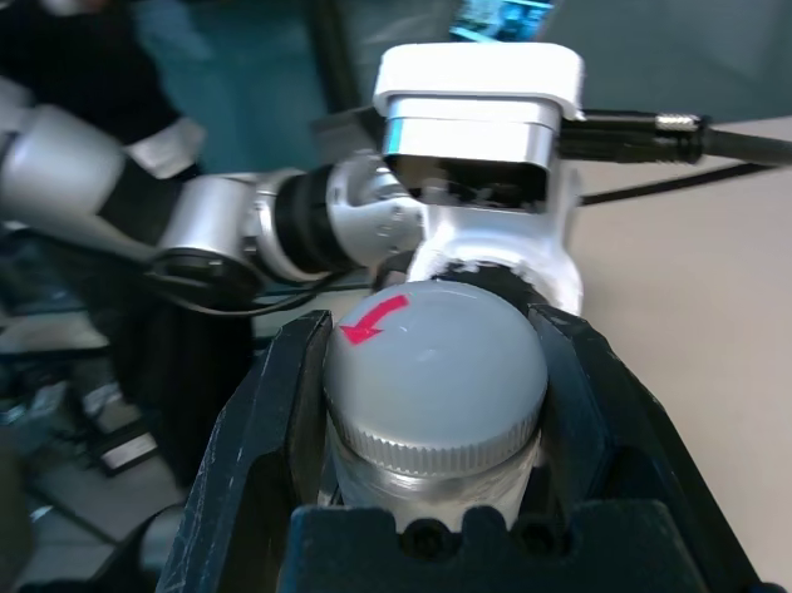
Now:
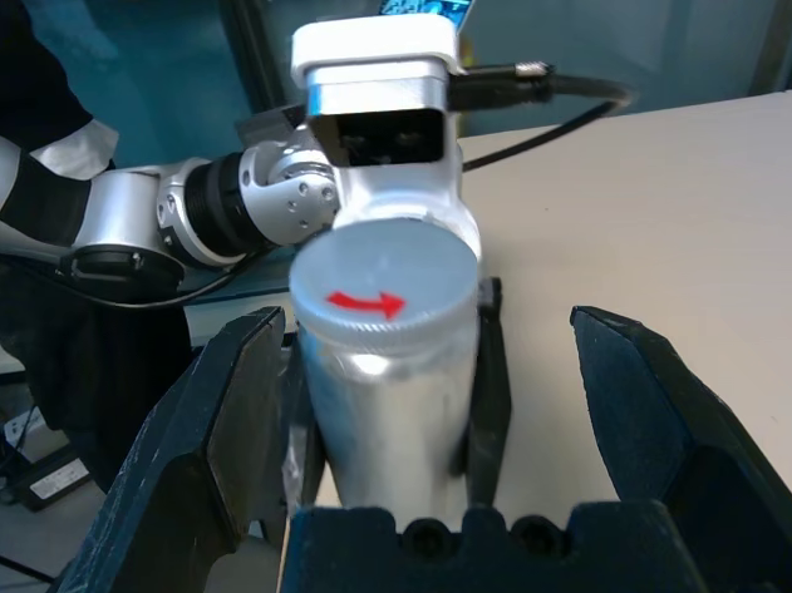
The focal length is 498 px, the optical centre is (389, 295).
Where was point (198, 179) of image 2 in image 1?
[288, 190]
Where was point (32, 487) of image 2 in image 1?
[106, 454]
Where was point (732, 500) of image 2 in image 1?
on the gripper
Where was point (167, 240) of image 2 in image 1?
[251, 249]
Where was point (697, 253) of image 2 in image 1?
out of view
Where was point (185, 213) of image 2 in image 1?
[273, 224]
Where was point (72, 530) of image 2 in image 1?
[138, 499]
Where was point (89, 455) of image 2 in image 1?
[158, 431]
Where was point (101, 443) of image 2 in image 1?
[169, 422]
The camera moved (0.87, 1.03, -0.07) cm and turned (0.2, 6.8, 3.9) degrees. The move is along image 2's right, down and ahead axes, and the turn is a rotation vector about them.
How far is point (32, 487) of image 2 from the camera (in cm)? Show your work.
Match in image 1: (106, 454)
Lens distortion: small
Without the rotation = (106, 454) rotated by (-0.2, -6.8, -3.9) degrees = (34, 491)
Parallax in y = 491 - 487 = 4 px, too small to triangulate
Depth by eye ≈ 108.5 cm
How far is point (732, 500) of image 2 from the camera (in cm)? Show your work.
Match in image 1: it moves with the camera, so can't triangulate
Depth by eye ≈ 7.2 cm
